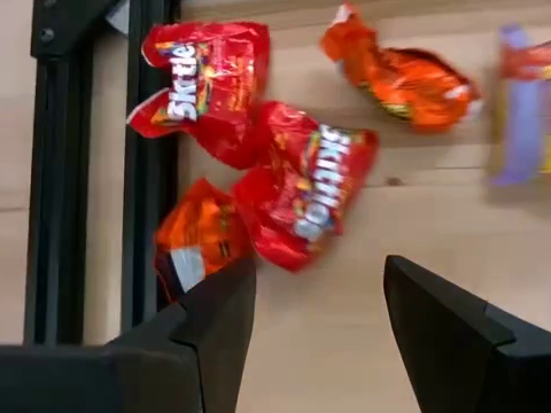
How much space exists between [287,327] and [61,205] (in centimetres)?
13.4

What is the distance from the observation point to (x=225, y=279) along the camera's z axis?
0.280 feet

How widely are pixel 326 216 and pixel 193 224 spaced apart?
0.060 meters

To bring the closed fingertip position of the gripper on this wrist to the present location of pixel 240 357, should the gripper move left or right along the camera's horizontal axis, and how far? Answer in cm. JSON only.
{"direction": "left", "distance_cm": 2.3}

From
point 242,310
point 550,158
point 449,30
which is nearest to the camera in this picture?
point 242,310

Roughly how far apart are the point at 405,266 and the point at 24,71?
0.810ft

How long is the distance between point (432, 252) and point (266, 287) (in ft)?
0.274

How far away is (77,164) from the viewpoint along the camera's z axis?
8.12 inches

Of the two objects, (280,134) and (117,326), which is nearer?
(280,134)

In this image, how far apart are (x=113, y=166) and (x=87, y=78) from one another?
0.052m

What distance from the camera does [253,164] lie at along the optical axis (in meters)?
0.188

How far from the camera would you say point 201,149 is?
204mm

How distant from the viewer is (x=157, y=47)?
7.21 inches

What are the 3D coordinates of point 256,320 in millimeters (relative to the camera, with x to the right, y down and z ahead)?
(-10, 58, 190)

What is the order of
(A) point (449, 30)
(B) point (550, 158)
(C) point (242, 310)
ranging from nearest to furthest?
(C) point (242, 310) < (B) point (550, 158) < (A) point (449, 30)

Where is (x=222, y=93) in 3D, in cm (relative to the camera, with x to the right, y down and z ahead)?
(-2.5, -5.4, 17.8)

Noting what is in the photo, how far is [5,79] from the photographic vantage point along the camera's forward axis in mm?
230

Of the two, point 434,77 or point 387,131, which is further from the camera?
point 387,131

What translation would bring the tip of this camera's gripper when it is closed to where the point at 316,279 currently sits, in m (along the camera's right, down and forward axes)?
(0.006, 0.017, 0.077)

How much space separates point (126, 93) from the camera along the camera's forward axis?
19.5 centimetres

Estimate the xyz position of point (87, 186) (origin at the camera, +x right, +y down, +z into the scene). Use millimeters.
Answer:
(-106, -11, 214)

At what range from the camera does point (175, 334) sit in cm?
6.2

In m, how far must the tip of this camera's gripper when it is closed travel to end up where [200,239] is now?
0.075

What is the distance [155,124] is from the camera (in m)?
0.176

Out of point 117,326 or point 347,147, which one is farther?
point 117,326

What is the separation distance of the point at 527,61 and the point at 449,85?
38 millimetres

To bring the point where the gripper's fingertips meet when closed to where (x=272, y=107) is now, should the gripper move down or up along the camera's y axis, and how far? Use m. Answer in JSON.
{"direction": "up", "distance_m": 0.067}
